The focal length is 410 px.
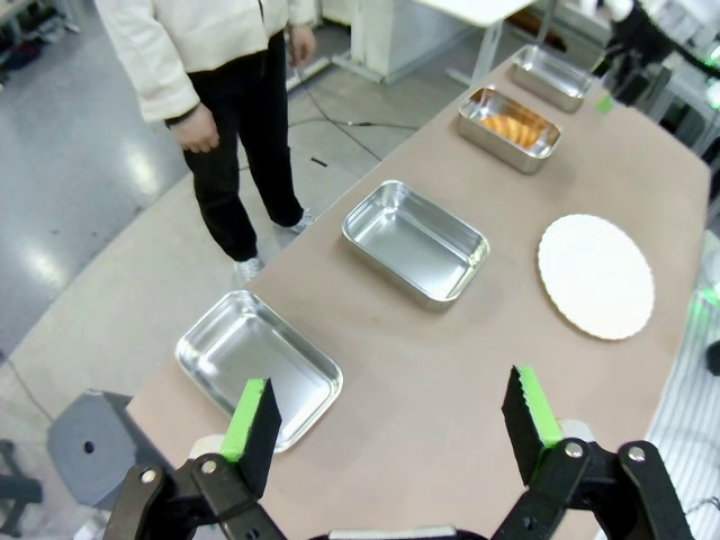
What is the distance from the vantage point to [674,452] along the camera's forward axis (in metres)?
0.583

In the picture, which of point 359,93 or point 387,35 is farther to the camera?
point 359,93

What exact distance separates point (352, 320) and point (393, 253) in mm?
117

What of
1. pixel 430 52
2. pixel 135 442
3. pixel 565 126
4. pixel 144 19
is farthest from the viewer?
pixel 430 52

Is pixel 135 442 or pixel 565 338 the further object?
pixel 135 442

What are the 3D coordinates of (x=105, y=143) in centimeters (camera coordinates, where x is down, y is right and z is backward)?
(-77.1, -148.2, -196.8)

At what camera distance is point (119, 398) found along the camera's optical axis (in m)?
0.980

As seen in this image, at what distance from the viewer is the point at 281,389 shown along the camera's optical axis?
49.3cm

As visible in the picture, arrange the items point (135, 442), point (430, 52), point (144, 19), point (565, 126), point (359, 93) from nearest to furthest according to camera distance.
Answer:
point (144, 19) → point (565, 126) → point (135, 442) → point (359, 93) → point (430, 52)

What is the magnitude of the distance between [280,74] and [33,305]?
1589 millimetres

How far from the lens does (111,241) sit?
1665 millimetres

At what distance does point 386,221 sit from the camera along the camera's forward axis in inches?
24.01

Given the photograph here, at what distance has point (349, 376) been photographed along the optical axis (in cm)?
50.7

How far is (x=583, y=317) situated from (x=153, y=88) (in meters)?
0.799

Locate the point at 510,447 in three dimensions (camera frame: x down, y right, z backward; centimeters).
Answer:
(21.7, 19.1, -46.4)

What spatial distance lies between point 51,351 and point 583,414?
1906mm

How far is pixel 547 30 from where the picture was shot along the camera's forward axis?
6.861 ft

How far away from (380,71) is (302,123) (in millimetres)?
601

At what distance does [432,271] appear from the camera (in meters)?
0.578

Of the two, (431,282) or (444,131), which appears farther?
(444,131)

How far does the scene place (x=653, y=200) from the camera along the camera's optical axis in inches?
26.57

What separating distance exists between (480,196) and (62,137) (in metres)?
2.615

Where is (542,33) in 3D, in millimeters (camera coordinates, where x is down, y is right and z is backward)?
(-1552, 1169, -2105)
